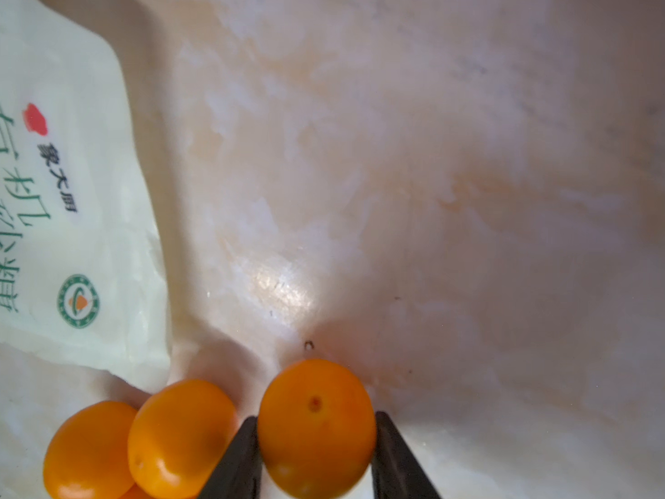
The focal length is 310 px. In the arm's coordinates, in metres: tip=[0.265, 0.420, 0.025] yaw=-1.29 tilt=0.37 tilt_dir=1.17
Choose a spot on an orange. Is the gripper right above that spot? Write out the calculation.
Orange: at (316, 419)
Where the gripper would land: (312, 430)
Error right in the picture ≈ 0.005 m
Error up in the picture ≈ 0.017 m
Picture right, in the arm's axes = (cos(yaw), sin(yaw)) = (cos(-1.29), sin(-1.29)) = (0.277, -0.961)
Picture up, in the arm's axes = (-sin(yaw), cos(yaw)) = (0.961, 0.277)
Move = error right × picture right + error up × picture up = 0.005 × (0.277, -0.961) + 0.017 × (0.961, 0.277) = (0.018, 0.000) m
Target = tip + move = (0.265, 0.420) + (0.018, 0.000) = (0.283, 0.420) m
Length of the move = √(0.018² + 0.000²) = 0.018 m
Lined up (within 0.02 m)? 0.018 < 0.02, so yes
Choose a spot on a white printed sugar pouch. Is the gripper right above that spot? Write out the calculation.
White printed sugar pouch: at (26, 249)
Where the gripper would land: (312, 430)
Error right in the picture ≈ -0.109 m
Error up in the picture ≈ 0.048 m
Picture right, in the arm's axes = (cos(yaw), sin(yaw)) = (cos(-1.29), sin(-1.29)) = (0.277, -0.961)
Picture up, in the arm's axes = (-sin(yaw), cos(yaw)) = (0.961, 0.277)
Move = error right × picture right + error up × picture up = -0.109 × (0.277, -0.961) + 0.048 × (0.961, 0.277) = (0.016, 0.118) m
Target = tip + move = (0.265, 0.420) + (0.016, 0.118) = (0.281, 0.538) m
Length of the move = √(0.016² + 0.118²) = 0.119 m
Lined up (within 0.02 m)? 0.119 ≥ 0.02, so no
